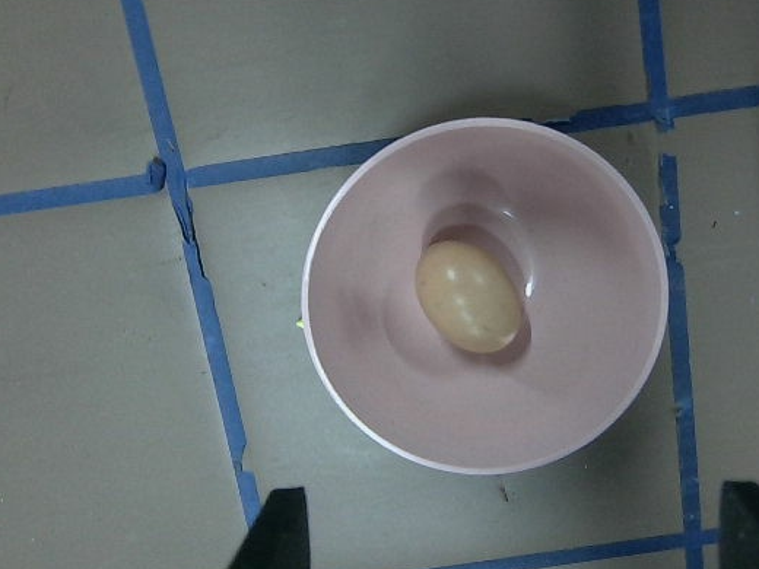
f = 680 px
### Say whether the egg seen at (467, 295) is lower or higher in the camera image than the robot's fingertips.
higher

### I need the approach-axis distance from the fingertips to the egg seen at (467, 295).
150 millimeters

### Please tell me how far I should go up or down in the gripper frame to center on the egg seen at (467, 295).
up: 25 millimeters

